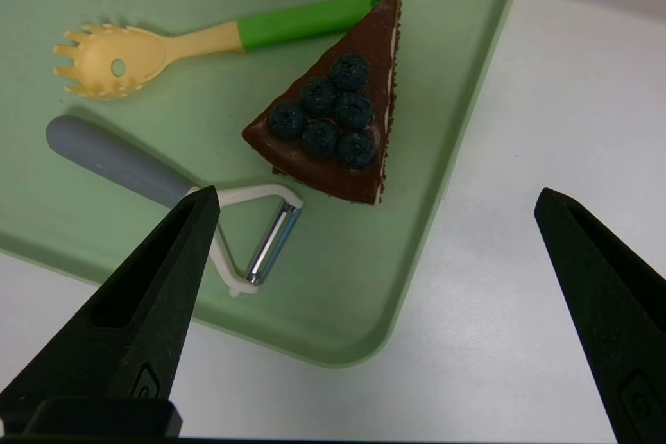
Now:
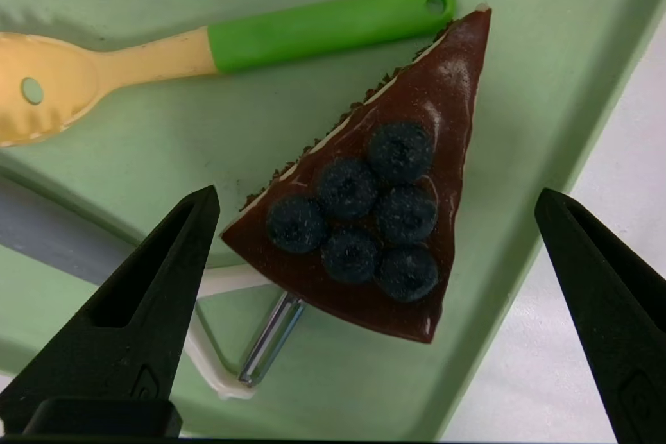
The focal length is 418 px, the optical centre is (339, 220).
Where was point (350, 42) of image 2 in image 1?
[324, 27]
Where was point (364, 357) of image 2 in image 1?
[340, 259]
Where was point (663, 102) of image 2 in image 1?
[529, 64]
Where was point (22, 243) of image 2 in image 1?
[102, 165]
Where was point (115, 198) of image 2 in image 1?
[165, 141]
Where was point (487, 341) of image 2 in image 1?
[428, 238]
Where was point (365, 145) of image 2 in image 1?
[328, 68]
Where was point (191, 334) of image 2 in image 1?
[213, 236]
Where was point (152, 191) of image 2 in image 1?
[192, 135]
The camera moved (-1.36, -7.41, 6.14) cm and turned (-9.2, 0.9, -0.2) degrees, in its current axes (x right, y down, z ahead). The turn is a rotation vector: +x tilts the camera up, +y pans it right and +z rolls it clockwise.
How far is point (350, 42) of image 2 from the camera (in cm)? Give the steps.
In image 1: (324, 27)
Lens distortion: small
Without the rotation = (324, 27) rotated by (9.2, -0.9, 0.2) degrees = (317, -62)
Shift in y = -62 − 42 = -104 px
Pixels from centre = -62 − 220 = -282 px
Depth = (focal length × move down − pixels from centre × move ahead) ÷ shift = (418 × (-7.41) − (-282) × 6.14) ÷ (-104) = (-3097.38 − (-1731.48)) ÷ (-104) = -1365.9 ÷ (-104) = 13.1 cm
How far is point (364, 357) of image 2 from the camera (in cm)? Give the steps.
In image 1: (340, 259)
Lens distortion: small
Without the rotation = (340, 259) rotated by (9.2, -0.9, 0.2) degrees = (333, 192)
Shift in y = 192 − 357 = -165 px
Pixels from centre = 192 − 220 = -28 px
Depth = (focal length × move down − pixels from centre × move ahead) ÷ shift = (418 × (-7.41) − (-28) × 6.14) ÷ (-165) = (-3097.38 − (-171.92)) ÷ (-165) = -2925.46 ÷ (-165) = 17.7 cm
